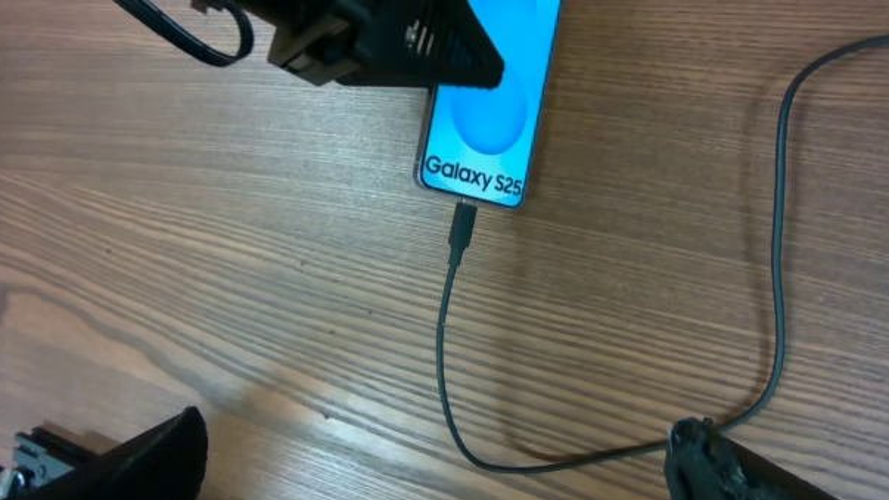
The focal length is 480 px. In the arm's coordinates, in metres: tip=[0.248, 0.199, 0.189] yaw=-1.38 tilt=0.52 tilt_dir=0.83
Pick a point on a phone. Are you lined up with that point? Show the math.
Phone: at (479, 133)
Going straight down, the gripper lands at: (547, 317)
Offset right in the picture ≈ -0.036 m
Offset up in the picture ≈ 0.105 m
Picture right, in the arm's axes = (cos(yaw), sin(yaw)) = (cos(-1.38), sin(-1.38)) = (0.190, -0.982)
Picture up, in the arm's axes = (-sin(yaw), cos(yaw)) = (0.982, 0.190)
Move = offset right × picture right + offset up × picture up = -0.036 × (0.190, -0.982) + 0.105 × (0.982, 0.190) = (0.096, 0.055) m
Goal = tip + move = (0.248, 0.199) + (0.096, 0.055) = (0.344, 0.254) m
Length of the move = √(0.096² + 0.055²) = 0.111 m
Lined up (within 0.02 m)? 0.111 ≥ 0.02, so no
